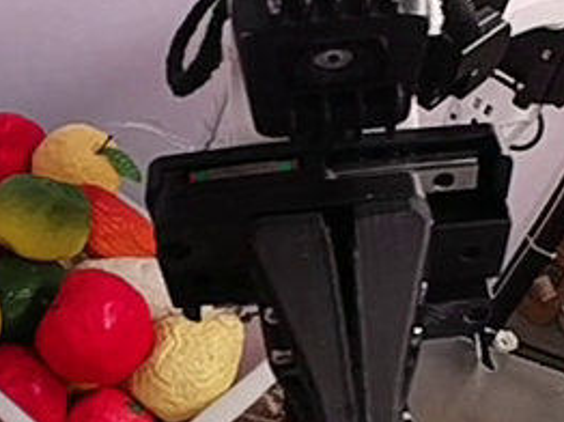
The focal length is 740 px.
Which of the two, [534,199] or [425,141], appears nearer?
[425,141]

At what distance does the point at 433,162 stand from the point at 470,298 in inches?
1.82

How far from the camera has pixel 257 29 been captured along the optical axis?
0.424ft

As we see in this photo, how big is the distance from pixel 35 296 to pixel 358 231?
34.9 cm

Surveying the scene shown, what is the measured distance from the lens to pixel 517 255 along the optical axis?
0.89m

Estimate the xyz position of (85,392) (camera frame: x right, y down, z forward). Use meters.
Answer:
(-0.133, 0.123, 0.479)

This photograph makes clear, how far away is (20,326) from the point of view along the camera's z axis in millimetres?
464

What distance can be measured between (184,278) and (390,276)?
6.5 centimetres

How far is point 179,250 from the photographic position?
20.0cm

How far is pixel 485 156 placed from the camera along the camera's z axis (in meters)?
0.20

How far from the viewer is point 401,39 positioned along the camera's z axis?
0.450 ft

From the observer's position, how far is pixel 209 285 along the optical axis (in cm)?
21.4

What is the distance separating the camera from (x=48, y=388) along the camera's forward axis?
45.0 cm

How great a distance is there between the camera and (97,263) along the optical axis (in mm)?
538

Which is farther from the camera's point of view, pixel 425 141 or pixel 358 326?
pixel 425 141

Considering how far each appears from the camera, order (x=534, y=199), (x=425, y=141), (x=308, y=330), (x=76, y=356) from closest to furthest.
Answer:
(x=308, y=330)
(x=425, y=141)
(x=76, y=356)
(x=534, y=199)

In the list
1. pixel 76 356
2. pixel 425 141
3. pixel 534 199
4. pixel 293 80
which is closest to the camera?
pixel 293 80

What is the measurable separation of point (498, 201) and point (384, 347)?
0.212 ft

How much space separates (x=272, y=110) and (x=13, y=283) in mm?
369

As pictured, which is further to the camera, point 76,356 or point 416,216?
point 76,356

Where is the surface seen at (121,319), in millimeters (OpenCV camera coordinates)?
(-100, 68, 451)

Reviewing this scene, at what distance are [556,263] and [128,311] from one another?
10.194 feet

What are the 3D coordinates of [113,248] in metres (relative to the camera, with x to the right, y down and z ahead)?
(-0.129, 0.028, 0.556)
